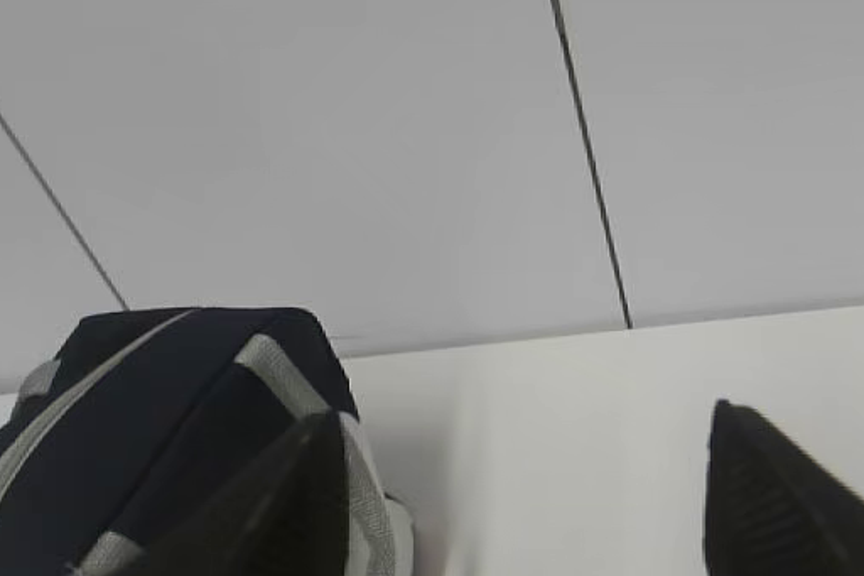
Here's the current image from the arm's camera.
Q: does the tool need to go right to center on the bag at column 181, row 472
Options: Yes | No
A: No
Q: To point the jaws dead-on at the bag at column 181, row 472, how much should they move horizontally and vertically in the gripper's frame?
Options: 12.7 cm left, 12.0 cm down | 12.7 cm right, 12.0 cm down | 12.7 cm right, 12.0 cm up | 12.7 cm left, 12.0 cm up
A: 12.7 cm left, 12.0 cm down
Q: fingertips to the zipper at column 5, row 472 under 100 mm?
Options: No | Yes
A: No
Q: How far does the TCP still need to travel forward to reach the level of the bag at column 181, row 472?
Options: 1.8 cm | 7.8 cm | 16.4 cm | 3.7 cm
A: 16.4 cm
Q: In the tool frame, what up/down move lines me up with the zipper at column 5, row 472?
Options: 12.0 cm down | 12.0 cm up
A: 12.0 cm down
